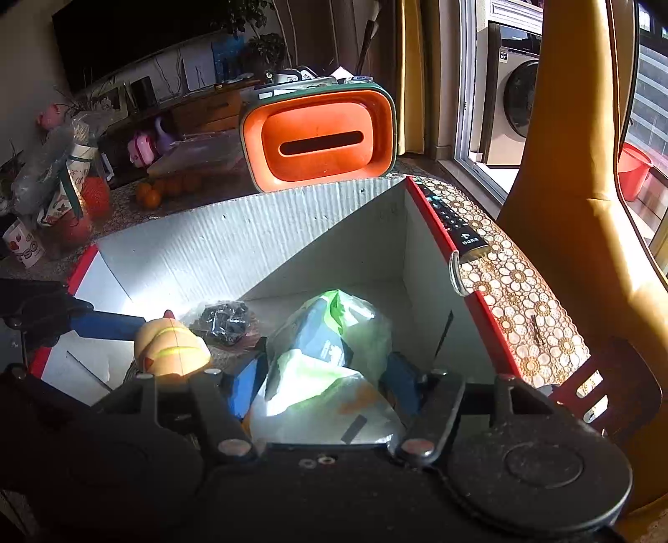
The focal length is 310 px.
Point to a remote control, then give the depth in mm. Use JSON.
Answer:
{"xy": [455, 222], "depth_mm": 334}

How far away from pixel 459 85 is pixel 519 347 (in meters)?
1.439

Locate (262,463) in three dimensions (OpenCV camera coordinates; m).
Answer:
(-0.012, 0.034, 0.052)

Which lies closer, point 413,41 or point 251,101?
point 251,101

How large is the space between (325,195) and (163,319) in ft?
0.471

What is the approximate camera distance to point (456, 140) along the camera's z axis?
1.381 m

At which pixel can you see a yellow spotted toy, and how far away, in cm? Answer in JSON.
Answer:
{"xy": [171, 347], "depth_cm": 14.4}

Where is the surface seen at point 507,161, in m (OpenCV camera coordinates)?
(1.039, -0.716, 1.479)

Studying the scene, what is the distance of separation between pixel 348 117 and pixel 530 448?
37.0cm

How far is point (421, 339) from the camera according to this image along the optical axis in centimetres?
24.7

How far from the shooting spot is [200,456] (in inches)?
2.01

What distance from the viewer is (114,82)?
1.328 m

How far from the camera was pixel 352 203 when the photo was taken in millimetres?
231

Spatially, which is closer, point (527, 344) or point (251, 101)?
point (527, 344)

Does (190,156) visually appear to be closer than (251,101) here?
No

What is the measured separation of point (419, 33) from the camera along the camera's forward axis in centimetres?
104.0

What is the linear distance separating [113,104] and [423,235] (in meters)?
2.228

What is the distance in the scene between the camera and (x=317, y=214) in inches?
9.35

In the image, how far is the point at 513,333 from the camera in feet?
0.786
